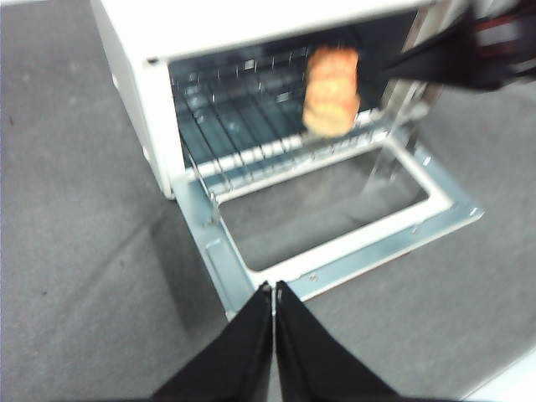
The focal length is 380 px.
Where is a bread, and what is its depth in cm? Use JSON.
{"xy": [332, 91], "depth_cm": 38.2}
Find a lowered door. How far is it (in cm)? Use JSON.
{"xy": [335, 264], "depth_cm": 35.8}
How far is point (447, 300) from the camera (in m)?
0.39
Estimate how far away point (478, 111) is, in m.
0.56
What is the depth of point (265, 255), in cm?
40.2
